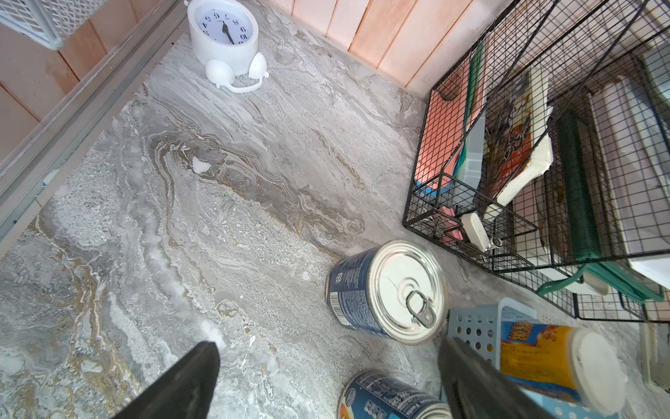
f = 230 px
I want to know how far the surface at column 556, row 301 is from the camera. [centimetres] about 42.6 cm
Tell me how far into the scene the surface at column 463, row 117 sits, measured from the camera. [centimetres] about 33.4 cm
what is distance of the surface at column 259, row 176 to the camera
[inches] about 12.0 in
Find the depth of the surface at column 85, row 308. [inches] about 8.4 in
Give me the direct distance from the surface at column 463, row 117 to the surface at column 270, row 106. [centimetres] about 27.7 cm
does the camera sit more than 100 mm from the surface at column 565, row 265 yes
